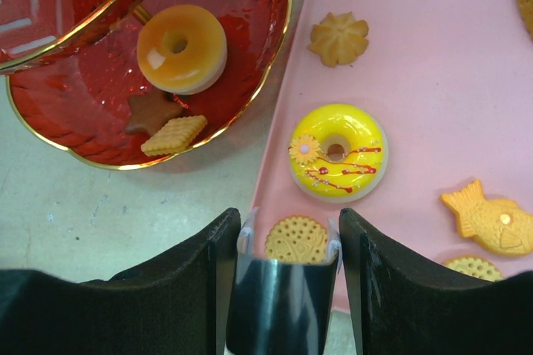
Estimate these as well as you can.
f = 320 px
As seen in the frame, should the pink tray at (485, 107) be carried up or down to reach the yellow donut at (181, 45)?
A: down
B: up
B
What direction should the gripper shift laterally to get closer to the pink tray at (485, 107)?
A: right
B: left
A
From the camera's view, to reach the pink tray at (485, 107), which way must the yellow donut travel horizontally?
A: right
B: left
A
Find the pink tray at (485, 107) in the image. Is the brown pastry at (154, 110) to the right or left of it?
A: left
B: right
A
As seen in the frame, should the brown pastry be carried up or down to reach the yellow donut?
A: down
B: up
B
